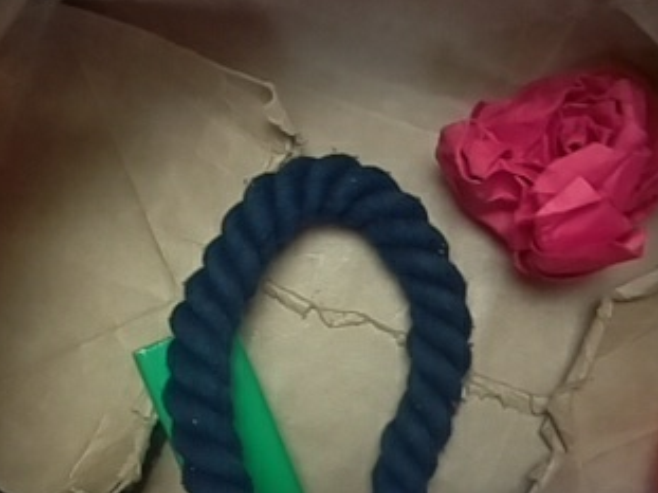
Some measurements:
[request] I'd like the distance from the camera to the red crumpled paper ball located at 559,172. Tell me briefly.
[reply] Depth: 0.170 m.
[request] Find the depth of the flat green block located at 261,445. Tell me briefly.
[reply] About 0.193 m.
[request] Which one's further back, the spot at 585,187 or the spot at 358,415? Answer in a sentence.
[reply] The spot at 358,415 is farther.
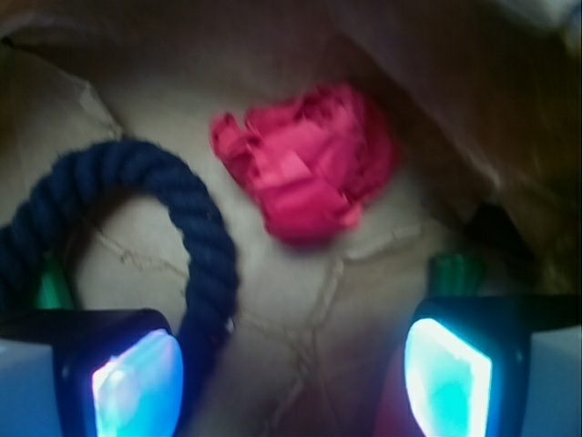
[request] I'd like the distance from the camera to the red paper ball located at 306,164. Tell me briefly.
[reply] Depth: 0.075 m.
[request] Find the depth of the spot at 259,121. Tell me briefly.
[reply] About 0.096 m.
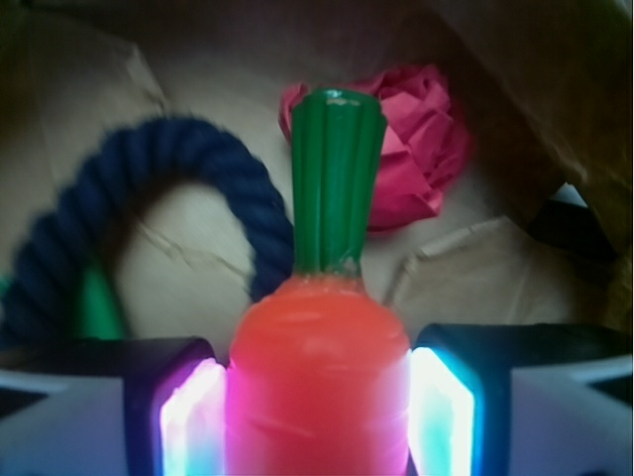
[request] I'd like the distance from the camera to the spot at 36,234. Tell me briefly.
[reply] Depth: 0.085 m.
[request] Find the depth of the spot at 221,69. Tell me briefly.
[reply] About 0.122 m.
